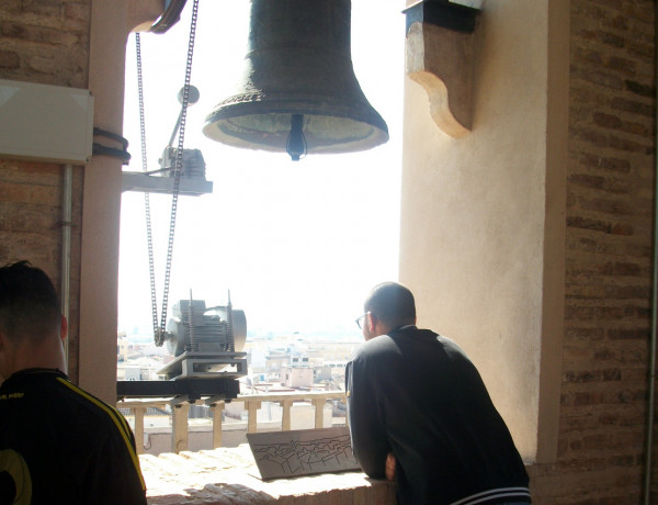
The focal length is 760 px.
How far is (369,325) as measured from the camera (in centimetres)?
324

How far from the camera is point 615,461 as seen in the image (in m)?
3.78

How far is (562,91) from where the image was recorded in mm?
3586

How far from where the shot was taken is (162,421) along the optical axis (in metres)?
9.16

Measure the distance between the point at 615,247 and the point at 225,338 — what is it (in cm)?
201

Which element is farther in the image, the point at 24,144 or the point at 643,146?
the point at 643,146

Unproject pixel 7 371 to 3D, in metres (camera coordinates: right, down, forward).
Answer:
(-0.73, 0.27, 1.72)

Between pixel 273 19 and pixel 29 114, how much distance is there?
3.59 ft

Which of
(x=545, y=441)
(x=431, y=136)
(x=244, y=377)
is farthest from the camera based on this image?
(x=431, y=136)

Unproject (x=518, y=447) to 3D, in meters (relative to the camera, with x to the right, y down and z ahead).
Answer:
(0.90, 0.92, 3.60)

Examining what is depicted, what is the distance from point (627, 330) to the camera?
150 inches

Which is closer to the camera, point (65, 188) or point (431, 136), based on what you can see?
point (65, 188)

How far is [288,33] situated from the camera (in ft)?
10.0

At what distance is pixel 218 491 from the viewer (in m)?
2.84

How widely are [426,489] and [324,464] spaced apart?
0.61 m

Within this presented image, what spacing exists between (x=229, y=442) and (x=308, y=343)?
3.80 metres

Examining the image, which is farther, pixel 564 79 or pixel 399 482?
pixel 564 79

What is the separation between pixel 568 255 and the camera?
360cm

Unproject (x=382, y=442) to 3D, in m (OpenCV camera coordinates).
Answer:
(0.21, 0.75, 3.01)

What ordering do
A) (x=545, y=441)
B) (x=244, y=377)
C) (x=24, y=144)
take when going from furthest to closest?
(x=545, y=441), (x=244, y=377), (x=24, y=144)

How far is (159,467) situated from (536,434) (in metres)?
1.70

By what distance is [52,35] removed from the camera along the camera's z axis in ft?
8.50

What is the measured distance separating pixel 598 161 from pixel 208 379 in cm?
217
